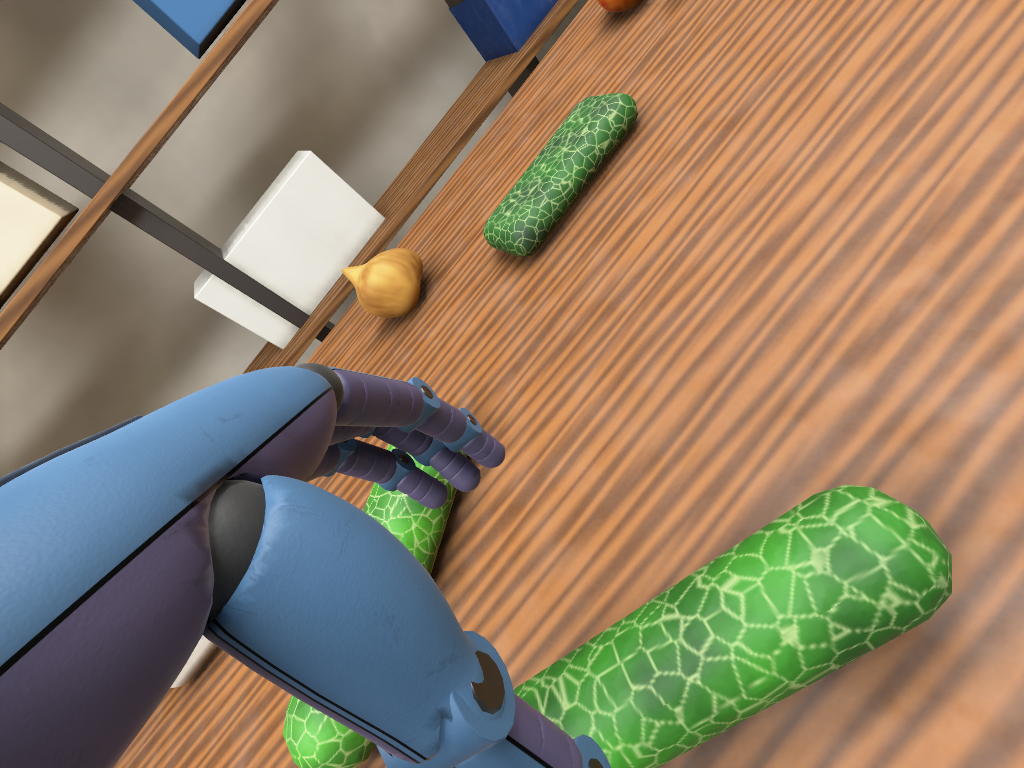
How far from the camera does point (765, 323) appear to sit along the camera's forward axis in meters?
0.387

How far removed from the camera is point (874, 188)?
0.386 m

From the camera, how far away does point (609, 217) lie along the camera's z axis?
0.585 metres

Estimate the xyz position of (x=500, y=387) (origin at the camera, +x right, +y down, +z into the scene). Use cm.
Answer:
(-1.3, 0.4, 55.4)

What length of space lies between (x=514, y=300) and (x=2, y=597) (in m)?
0.591

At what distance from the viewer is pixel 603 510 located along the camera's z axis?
395 mm

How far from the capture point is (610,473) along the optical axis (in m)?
0.408

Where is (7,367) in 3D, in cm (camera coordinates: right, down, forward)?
(-162.2, -5.3, 153.8)

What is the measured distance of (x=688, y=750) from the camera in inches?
10.08

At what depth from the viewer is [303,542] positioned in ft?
0.254

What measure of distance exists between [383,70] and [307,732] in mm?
2022

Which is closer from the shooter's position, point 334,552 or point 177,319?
point 334,552

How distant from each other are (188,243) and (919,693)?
5.091ft

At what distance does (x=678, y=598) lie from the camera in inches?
10.45

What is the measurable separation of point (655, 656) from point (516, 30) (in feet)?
5.674

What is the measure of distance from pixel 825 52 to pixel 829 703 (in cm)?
58.8

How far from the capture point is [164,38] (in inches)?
56.77

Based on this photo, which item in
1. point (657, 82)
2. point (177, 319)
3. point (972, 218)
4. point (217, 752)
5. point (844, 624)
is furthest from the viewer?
point (177, 319)

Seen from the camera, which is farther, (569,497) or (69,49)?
(69,49)

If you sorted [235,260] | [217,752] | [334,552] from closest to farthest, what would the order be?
1. [334,552]
2. [217,752]
3. [235,260]

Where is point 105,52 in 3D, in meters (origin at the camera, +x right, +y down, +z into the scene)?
(-1.181, -0.963, 1.390)

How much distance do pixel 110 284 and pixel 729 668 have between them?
2037 mm

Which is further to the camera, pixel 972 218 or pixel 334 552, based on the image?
pixel 972 218
